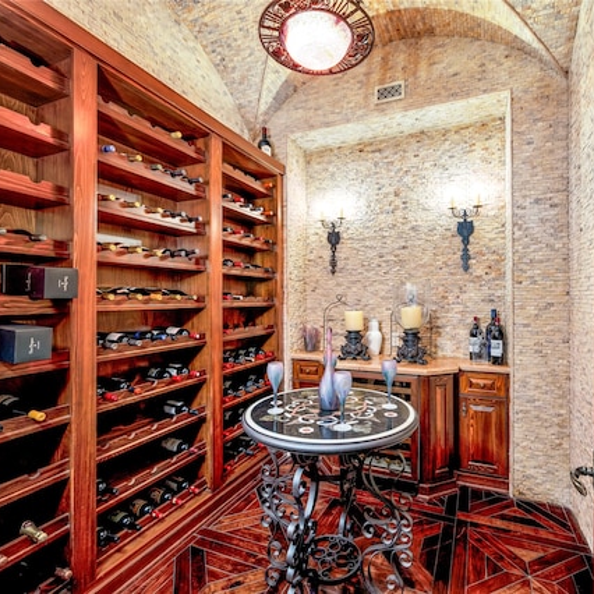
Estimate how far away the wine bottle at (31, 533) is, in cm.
164.3
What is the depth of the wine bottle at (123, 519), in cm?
218.8
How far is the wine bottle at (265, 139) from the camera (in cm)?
385.9
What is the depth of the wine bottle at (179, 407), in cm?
261.4
